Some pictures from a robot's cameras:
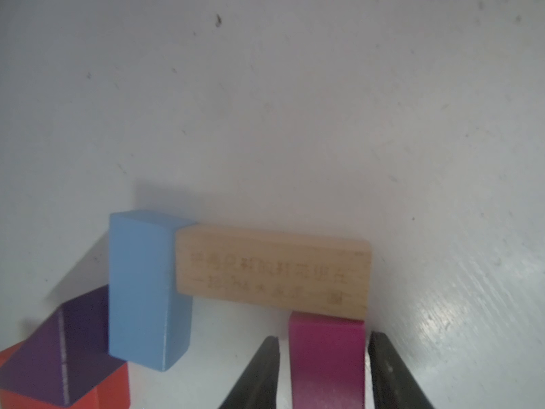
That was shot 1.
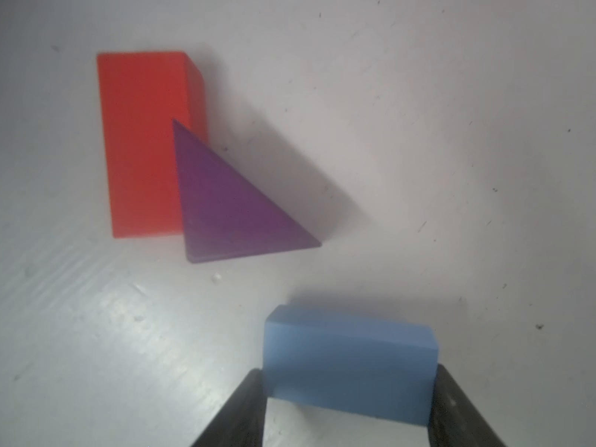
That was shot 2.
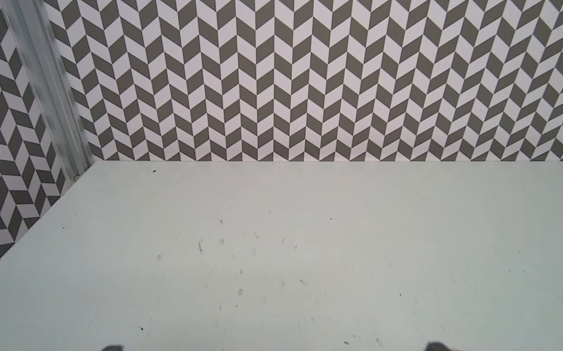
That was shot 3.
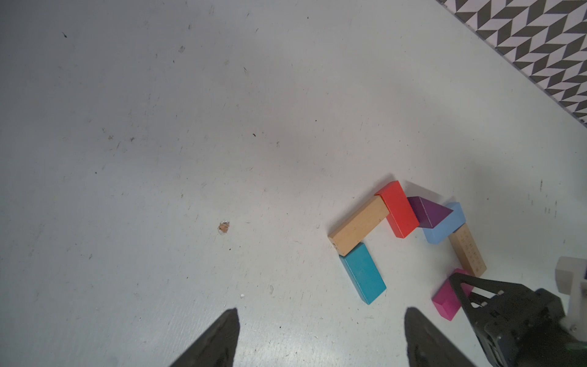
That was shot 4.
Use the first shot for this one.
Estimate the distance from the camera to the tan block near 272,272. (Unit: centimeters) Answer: The tan block near 272,272 has a depth from the camera of 7.7 centimeters.
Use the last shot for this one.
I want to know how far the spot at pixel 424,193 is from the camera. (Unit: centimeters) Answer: The camera is separated from the spot at pixel 424,193 by 28.5 centimeters.
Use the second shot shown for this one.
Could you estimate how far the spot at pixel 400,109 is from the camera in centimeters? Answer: Relative to the camera, the spot at pixel 400,109 sits at a depth of 10.6 centimeters.
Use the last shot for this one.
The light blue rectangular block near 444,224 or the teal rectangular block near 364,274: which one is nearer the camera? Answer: Out of the light blue rectangular block near 444,224 and the teal rectangular block near 364,274, closest to the camera is the teal rectangular block.
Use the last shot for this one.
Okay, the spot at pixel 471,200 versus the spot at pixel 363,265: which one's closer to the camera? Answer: In the comparison between the spot at pixel 471,200 and the spot at pixel 363,265, the closer to the camera is the spot at pixel 363,265.
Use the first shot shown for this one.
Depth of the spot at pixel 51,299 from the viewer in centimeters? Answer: Measured from the camera, the spot at pixel 51,299 is 12.8 centimeters away.
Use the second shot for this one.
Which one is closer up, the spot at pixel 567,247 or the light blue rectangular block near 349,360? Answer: Between the spot at pixel 567,247 and the light blue rectangular block near 349,360, the lens is nearest to the light blue rectangular block near 349,360.
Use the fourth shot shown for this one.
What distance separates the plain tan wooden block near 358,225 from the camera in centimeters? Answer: Measured from the camera, the plain tan wooden block near 358,225 is 23.3 centimeters away.
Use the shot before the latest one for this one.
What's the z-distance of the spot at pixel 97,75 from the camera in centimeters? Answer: The distance from the camera to the spot at pixel 97,75 is 41.2 centimeters.
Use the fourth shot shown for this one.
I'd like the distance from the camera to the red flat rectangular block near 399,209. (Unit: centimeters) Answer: The camera's distance to the red flat rectangular block near 399,209 comes out to 24.9 centimeters.
